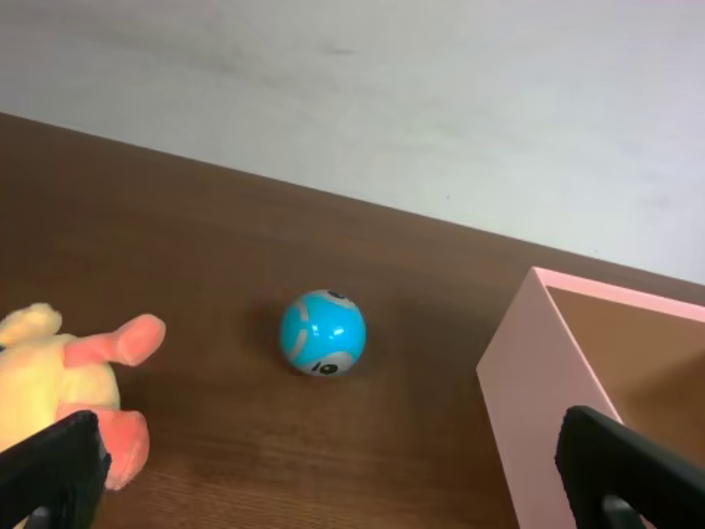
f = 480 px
* **point column 259, row 212 to point column 670, row 413 straight line (cm):** 42.5
* **closer one (the yellow plush toy located at column 5, row 388, the blue ball located at column 322, row 334):** yellow plush toy
* **distant one of point column 486, row 108, point column 329, row 360:** point column 486, row 108
* **point column 212, row 62 depth (cm):** 54.5
* **z offset point column 397, row 241 from point column 670, row 413 (cm):** 16.4
* **point column 265, row 207 z distance from camera (cm):** 53.7
* **measured depth of point column 259, row 212 (cm):** 52.7
* **Euclidean distance the blue ball located at column 322, row 334 to the yellow plush toy located at column 5, row 388 (cm):** 17.1
